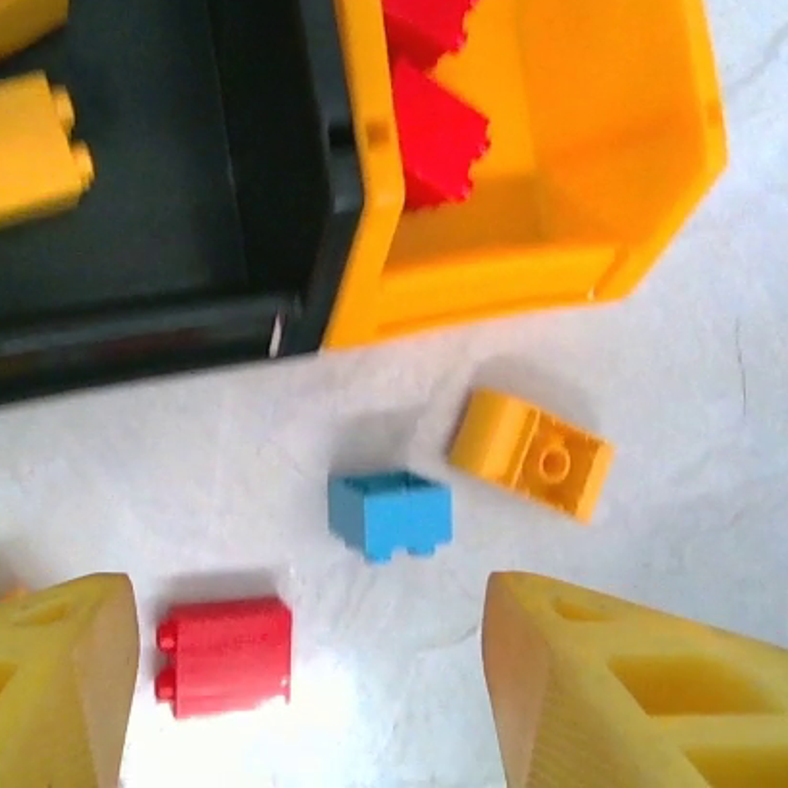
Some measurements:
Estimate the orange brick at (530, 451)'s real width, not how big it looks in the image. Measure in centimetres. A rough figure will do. 3
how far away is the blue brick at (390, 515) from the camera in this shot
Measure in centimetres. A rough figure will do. 24
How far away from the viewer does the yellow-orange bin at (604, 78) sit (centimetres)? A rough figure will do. 26
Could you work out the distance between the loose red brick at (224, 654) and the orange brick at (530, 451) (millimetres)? 128
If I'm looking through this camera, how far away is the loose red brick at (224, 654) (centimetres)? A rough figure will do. 24
